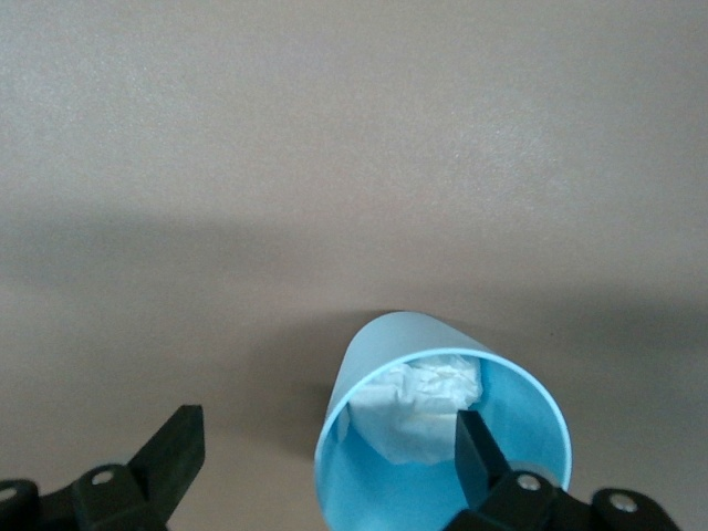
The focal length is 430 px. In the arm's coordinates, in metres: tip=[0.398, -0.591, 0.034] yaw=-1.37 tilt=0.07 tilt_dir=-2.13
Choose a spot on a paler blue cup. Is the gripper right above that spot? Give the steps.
Paler blue cup: pixel (367, 492)
Spot straight below the gripper: (330, 432)
Offset right in the image ≈ 0.013 m
Offset up in the image ≈ -0.022 m
Image right, in the arm's axes = (cos(yaw), sin(yaw)) = (cos(-1.37), sin(-1.37)) = (0.199, -0.980)
Image up, in the arm's axes = (-sin(yaw), cos(yaw)) = (0.980, 0.199)
Move = offset right × image right + offset up × image up = 0.013 × (0.199, -0.980) + (-0.022) × (0.980, 0.199) = (-0.019, -0.017) m
Goal = tip + move = (0.398, -0.591) + (-0.019, -0.017) = (0.379, -0.608) m
Length of the move = √((-0.019)² + (-0.017)²) = 0.025 m
Lined up (within 0.02 m)? 0.025 ≥ 0.02, so no
